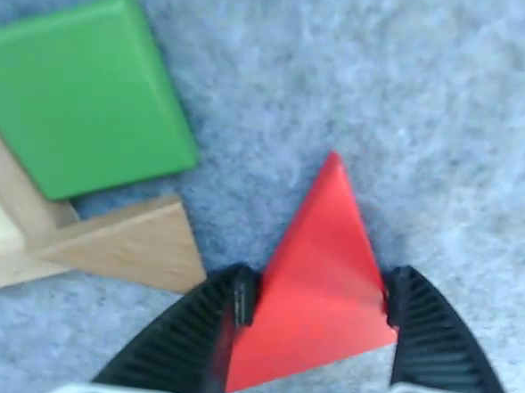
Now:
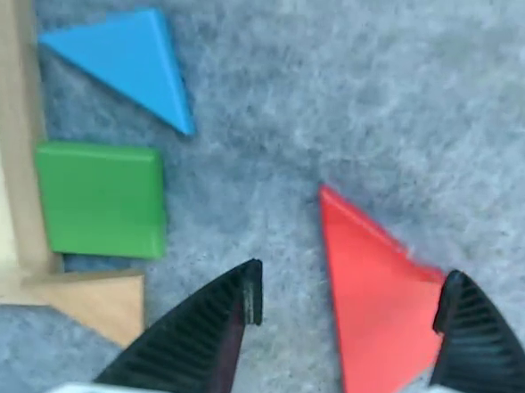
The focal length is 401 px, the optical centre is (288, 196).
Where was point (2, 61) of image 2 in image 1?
out of view
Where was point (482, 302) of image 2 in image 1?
on the gripper
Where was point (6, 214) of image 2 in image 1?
out of view
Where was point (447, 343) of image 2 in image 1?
on the gripper
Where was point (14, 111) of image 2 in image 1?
out of view
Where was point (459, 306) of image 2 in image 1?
on the gripper
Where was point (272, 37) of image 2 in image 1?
out of view
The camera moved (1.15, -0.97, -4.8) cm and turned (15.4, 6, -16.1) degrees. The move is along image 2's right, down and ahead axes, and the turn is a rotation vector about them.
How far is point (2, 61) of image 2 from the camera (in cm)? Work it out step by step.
Match in image 1: out of view, so can't triangulate
Depth ≈ 11.5 cm
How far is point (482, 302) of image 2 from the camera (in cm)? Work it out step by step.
Match in image 1: it moves with the camera, so can't triangulate
Depth ≈ 10.3 cm
